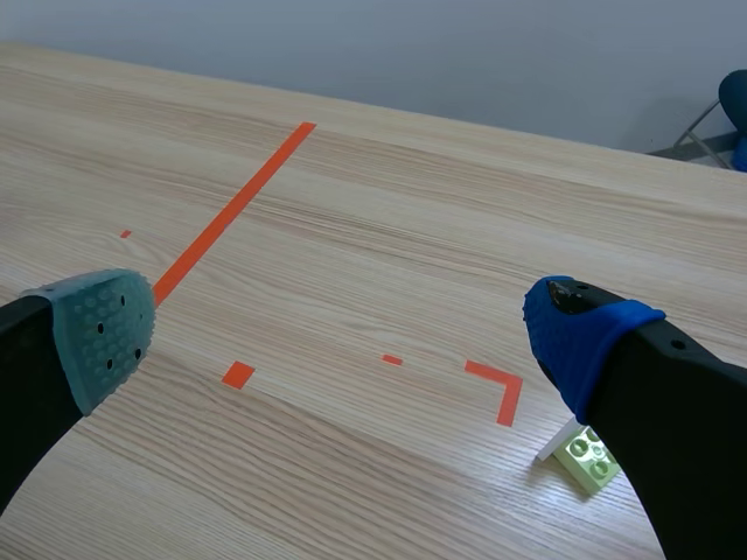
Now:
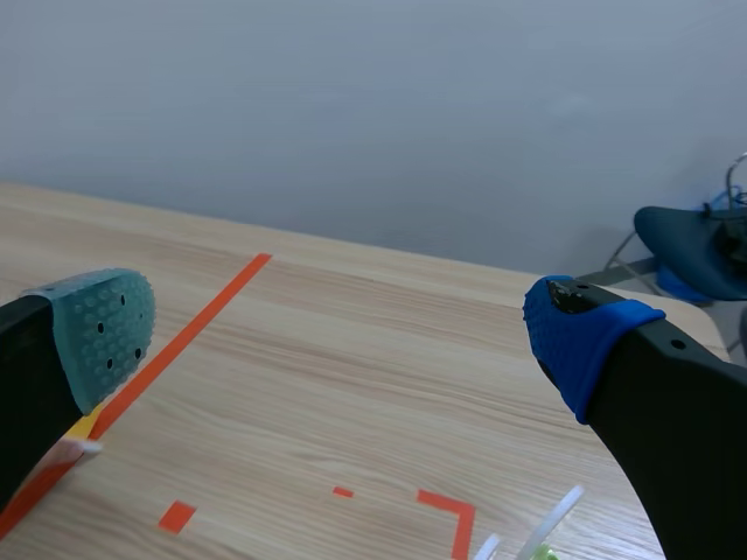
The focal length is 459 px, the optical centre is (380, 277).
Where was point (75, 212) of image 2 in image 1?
[112, 80]
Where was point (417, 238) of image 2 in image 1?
[468, 109]
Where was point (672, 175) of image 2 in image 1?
out of view
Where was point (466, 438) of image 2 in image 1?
[516, 314]
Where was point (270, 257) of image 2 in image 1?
[314, 126]
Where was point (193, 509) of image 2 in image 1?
[252, 369]
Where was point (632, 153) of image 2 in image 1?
[735, 0]
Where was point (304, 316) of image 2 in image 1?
[351, 189]
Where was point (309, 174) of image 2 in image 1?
[353, 34]
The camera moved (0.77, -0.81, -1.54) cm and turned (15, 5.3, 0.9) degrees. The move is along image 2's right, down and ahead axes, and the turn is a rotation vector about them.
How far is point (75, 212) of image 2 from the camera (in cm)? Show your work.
Match in image 1: (112, 80)
Lens distortion: small
Without the rotation = (112, 80) rotated by (-15, -5.3, -0.9) degrees = (72, 208)
Parallax in y = 208 - 212 = -4 px, too small to triangulate
Depth ≈ 68.7 cm
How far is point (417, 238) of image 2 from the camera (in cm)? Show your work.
Match in image 1: (468, 109)
Lens distortion: small
Without the rotation = (468, 109) rotated by (-15, -5.3, -0.9) degrees = (419, 236)
Parallax in x = 419 - 417 = 2 px, too small to triangulate
Depth ≈ 130.6 cm
